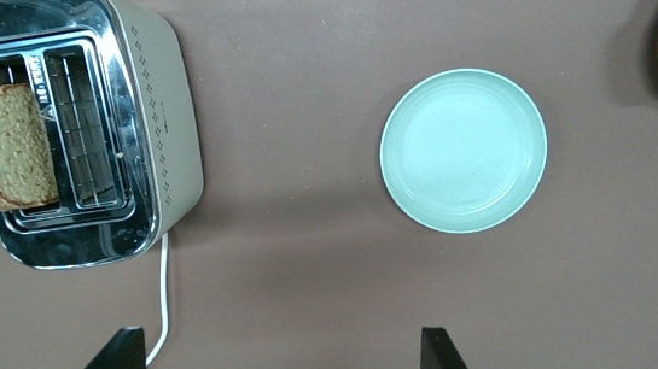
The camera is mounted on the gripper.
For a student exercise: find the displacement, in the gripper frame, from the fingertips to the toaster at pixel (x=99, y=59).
17.1cm left, 12.7cm up and 23.9cm forward from the fingertips.
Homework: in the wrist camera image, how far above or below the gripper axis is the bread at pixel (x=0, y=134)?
Nudge it 6.5cm up.
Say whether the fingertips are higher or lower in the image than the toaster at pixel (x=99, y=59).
In the image, the fingertips appear lower than the toaster at pixel (x=99, y=59).
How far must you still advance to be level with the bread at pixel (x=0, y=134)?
Approx. 22.0cm.
